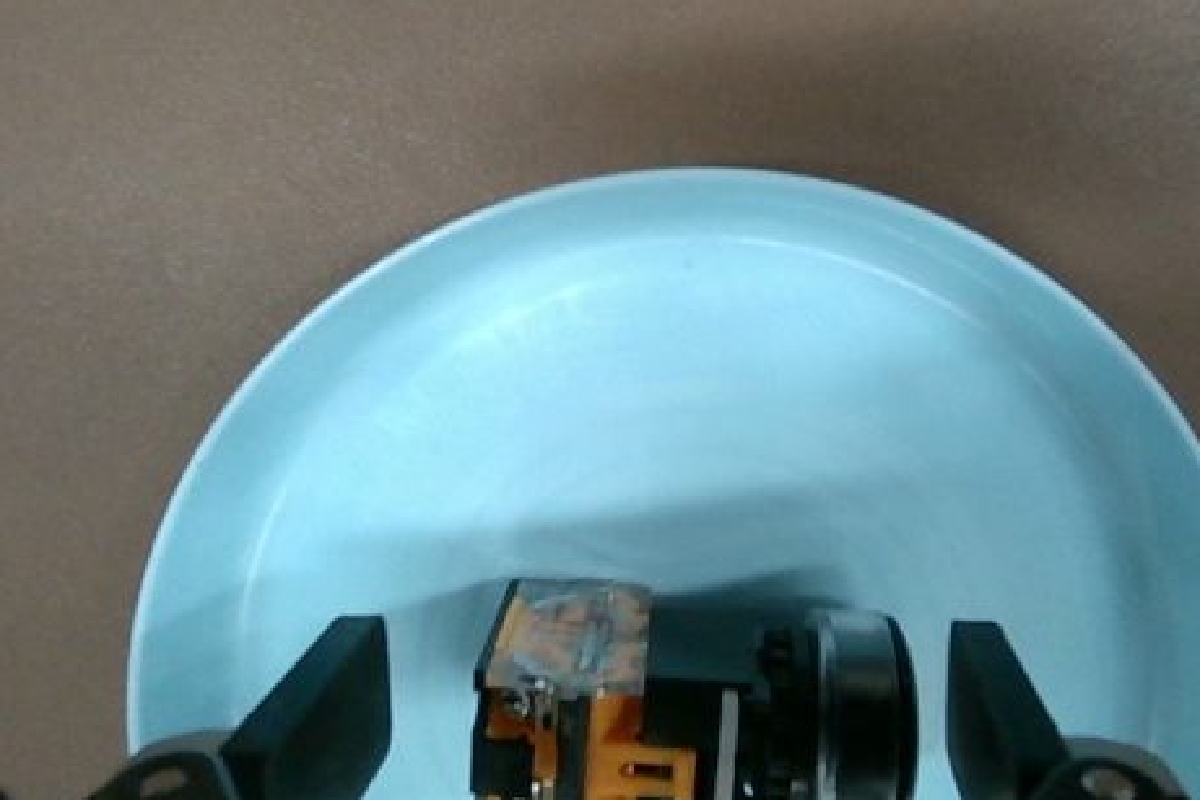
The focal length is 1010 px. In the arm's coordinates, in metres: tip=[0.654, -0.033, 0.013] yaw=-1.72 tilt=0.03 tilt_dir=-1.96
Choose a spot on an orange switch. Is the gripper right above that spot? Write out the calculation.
Orange switch: at (671, 731)
Where the gripper would land: (667, 679)
Gap right in the image ≈ 0.001 m
Gap up in the image ≈ -0.001 m
Image right, in the arm's axes = (cos(yaw), sin(yaw)) = (cos(-1.72), sin(-1.72)) = (-0.149, -0.989)
Image up, in the arm's axes = (-sin(yaw), cos(yaw)) = (0.989, -0.149)
Move = gap right * image right + gap up * image up = 0.001 * (-0.149, -0.989) + (-0.001) * (0.989, -0.149) = (-0.001, -0.001) m
Target = tip + move = (0.654, -0.033) + (-0.001, -0.001) = (0.653, -0.034) m
Length of the move = sqrt((-0.001)^2 + (-0.001)^2) = 0.001 m
Lined up (within 0.02 m)? 0.001 < 0.02, so yes
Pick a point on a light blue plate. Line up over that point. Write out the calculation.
Light blue plate: at (671, 315)
Where the gripper would land: (667, 679)
Gap right in the image ≈ 0.002 m
Gap up in the image ≈ 0.059 m
Image right, in the arm's axes = (cos(yaw), sin(yaw)) = (cos(-1.72), sin(-1.72)) = (-0.149, -0.989)
Image up, in the arm's axes = (-sin(yaw), cos(yaw)) = (0.989, -0.149)
Move = gap right * image right + gap up * image up = 0.002 * (-0.149, -0.989) + 0.059 * (0.989, -0.149) = (0.058, -0.011) m
Target = tip + move = (0.654, -0.033) + (0.058, -0.011) = (0.712, -0.044) m
Length of the move = sqrt(0.058^2 + (-0.011)^2) = 0.059 m
Lined up before the move (within 0.02 m)? 0.059 >= 0.02, so no
